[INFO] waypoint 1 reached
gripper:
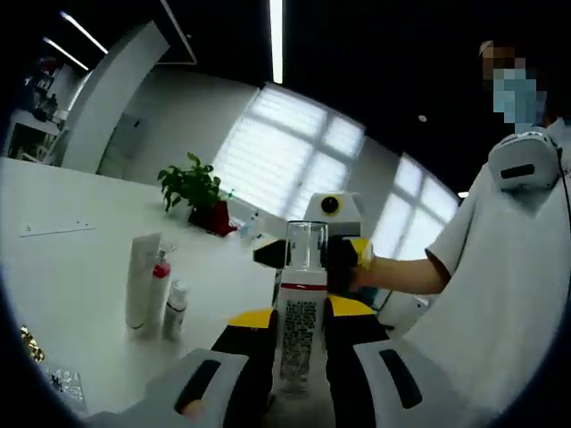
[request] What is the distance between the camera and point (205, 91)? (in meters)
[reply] 2.35 m
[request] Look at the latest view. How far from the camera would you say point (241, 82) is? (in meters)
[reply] 2.40 m
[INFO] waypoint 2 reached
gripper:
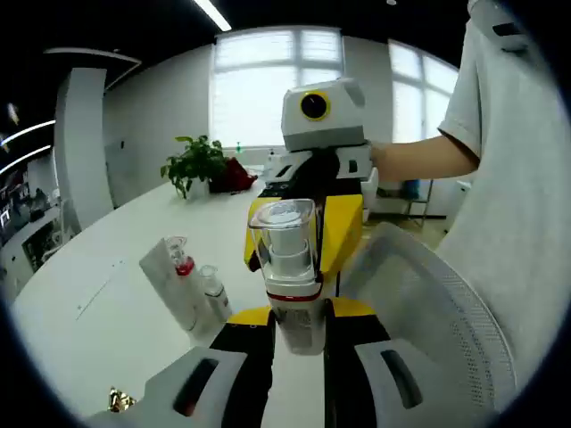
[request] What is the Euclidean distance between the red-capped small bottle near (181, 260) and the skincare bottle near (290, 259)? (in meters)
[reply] 0.25 m
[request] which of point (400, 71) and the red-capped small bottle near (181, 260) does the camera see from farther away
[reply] point (400, 71)
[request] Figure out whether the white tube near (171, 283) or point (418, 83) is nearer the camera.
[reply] the white tube near (171, 283)
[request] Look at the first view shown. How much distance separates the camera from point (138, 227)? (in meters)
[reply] 0.54 m
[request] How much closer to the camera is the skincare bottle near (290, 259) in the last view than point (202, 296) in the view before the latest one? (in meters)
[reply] 0.35 m
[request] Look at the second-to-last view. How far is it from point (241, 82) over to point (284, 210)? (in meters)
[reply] 2.15 m
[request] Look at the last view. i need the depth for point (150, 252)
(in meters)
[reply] 0.19 m
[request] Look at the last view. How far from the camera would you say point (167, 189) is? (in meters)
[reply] 1.19 m
